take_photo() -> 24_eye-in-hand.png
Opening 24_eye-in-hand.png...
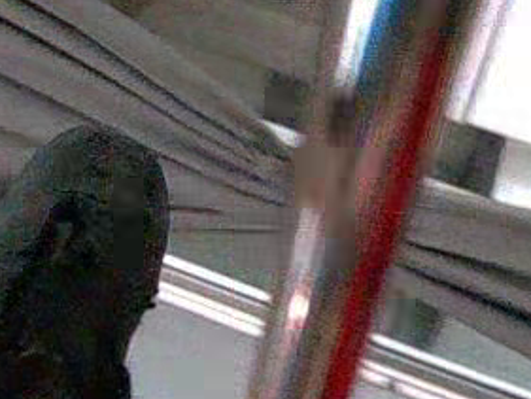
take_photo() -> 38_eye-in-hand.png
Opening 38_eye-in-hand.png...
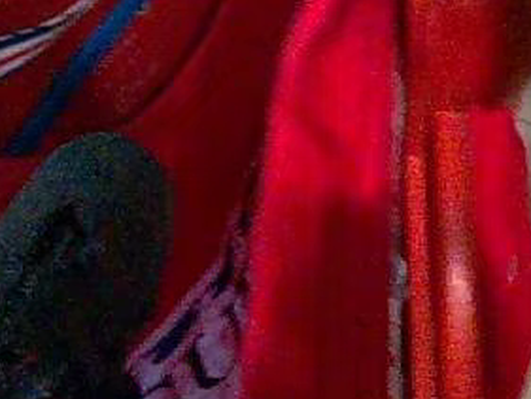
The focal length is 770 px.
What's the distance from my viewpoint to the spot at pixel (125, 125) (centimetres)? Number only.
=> 21.3
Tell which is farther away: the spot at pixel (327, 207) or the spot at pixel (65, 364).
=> spot at pixel (327, 207)
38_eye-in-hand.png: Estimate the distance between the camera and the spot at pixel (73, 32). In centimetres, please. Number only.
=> 19.7
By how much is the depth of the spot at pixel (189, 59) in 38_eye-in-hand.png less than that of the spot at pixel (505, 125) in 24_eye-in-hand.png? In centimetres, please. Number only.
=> 29.6
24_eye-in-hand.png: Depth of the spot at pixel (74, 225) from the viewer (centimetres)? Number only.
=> 8.1
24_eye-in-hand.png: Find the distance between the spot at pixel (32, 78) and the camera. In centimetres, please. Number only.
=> 104.7
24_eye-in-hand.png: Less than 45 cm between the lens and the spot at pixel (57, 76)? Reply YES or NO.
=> NO
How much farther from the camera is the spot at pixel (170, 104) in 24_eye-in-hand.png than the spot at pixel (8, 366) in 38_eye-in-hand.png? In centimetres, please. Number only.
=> 95.6
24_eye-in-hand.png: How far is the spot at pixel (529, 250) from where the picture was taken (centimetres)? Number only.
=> 93.2
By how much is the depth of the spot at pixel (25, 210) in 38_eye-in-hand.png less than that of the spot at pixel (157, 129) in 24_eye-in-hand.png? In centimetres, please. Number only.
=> 96.9
